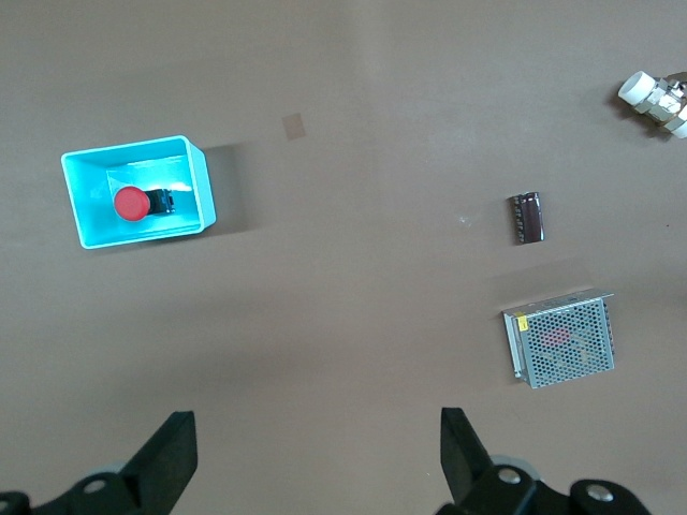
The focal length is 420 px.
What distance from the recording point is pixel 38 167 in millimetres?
526

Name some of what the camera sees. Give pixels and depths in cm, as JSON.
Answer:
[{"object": "cyan box", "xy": [82, 209], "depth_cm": 47.4}, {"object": "red button", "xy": [130, 203], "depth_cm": 45.5}]

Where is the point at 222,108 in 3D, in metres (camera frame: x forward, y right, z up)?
(0.518, -0.155, 0.192)

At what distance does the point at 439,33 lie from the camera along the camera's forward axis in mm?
506

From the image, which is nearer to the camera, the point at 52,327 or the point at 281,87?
the point at 281,87

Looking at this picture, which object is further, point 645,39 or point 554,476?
point 554,476

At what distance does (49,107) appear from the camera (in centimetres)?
51.6

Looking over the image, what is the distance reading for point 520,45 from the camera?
0.51 meters

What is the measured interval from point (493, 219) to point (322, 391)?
0.32 meters

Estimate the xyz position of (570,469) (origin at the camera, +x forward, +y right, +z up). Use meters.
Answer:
(0.590, 0.320, -0.297)

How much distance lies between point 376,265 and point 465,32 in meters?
0.31

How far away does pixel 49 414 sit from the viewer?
22.60 inches

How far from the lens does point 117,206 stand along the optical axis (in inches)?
17.94

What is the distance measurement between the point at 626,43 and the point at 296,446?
677mm

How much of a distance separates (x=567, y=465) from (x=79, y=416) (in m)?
0.69

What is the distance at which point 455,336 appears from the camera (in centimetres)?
56.1

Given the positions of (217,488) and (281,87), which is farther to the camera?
(217,488)

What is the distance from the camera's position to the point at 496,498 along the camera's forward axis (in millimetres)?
96
